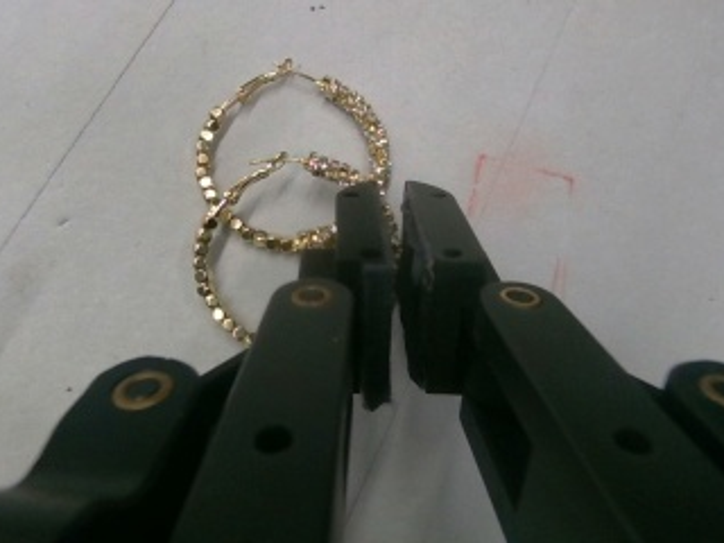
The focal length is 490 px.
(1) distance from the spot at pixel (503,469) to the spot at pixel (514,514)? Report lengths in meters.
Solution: About 0.006 meters apart.
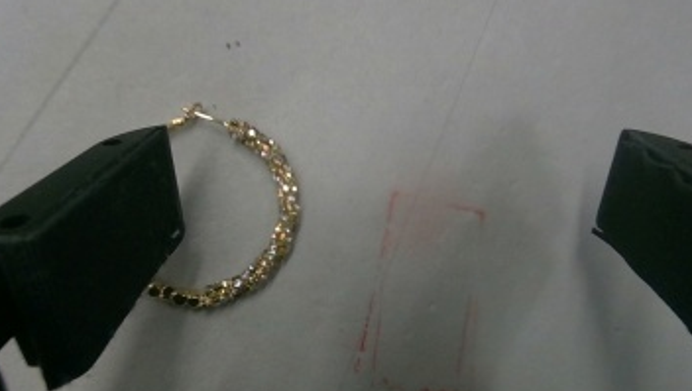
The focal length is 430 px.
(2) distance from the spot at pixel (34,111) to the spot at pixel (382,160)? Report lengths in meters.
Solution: About 0.087 meters apart.
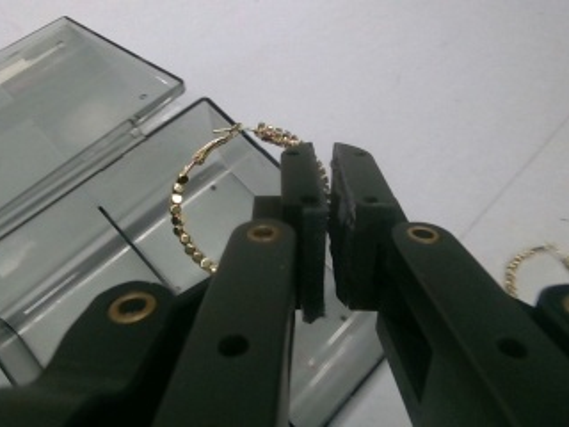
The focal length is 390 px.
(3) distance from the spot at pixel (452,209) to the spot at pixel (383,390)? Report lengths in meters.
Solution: About 0.096 meters apart.
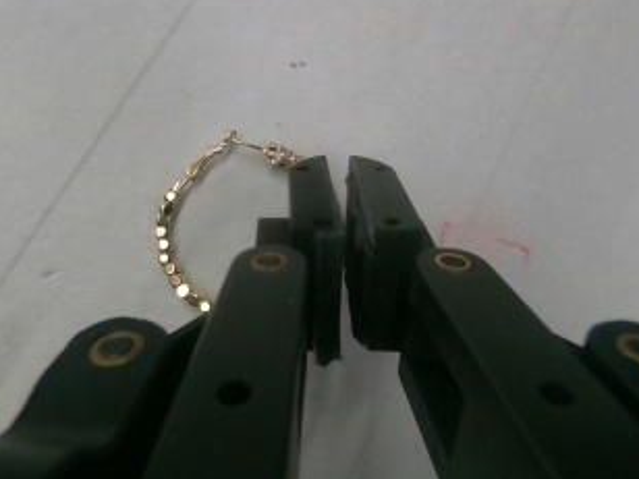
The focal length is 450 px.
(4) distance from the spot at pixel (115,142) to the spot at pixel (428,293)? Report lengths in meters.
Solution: About 0.084 meters apart.
